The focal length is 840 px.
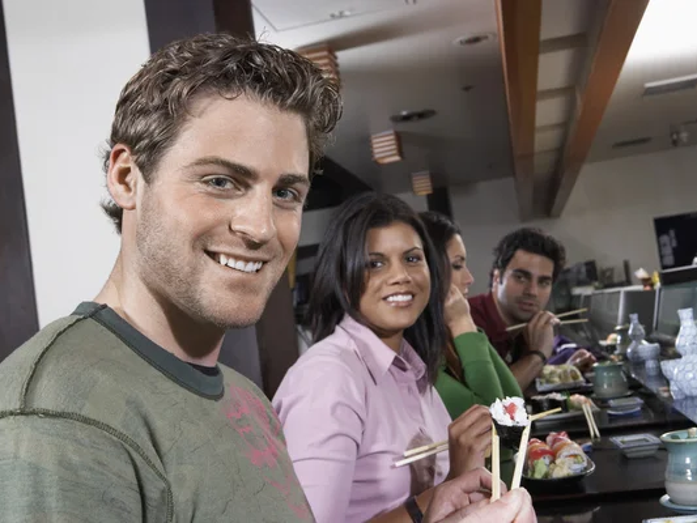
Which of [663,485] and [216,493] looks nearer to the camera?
[216,493]

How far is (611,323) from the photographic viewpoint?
21.4 ft

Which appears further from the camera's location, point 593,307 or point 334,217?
point 593,307

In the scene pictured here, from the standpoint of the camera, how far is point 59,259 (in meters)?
1.75

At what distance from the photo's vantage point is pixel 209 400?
925mm

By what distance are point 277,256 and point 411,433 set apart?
1.08m

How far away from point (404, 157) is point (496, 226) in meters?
4.91

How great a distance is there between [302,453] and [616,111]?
9064 mm

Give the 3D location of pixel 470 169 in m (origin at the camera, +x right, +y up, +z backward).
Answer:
(1.93, 1.46, -13.30)

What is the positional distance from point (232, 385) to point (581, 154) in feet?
25.6

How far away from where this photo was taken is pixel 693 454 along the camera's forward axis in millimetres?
1674

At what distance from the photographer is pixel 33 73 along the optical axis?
1758 millimetres

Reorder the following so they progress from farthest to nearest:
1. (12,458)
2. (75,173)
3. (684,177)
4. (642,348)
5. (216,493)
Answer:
(684,177)
(642,348)
(75,173)
(216,493)
(12,458)

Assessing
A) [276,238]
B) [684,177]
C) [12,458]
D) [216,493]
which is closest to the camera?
[12,458]

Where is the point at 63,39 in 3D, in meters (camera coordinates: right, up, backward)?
(-0.60, 0.46, -1.75)

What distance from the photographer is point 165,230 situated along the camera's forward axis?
91 cm

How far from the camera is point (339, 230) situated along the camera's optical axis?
2256 mm

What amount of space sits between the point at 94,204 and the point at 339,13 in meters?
4.02

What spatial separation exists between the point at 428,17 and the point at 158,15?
432 cm

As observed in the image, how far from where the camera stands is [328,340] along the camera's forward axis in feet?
6.65

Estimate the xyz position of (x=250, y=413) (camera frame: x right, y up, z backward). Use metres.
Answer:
(-0.12, -0.19, -1.05)

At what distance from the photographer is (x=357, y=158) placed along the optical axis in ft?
34.6
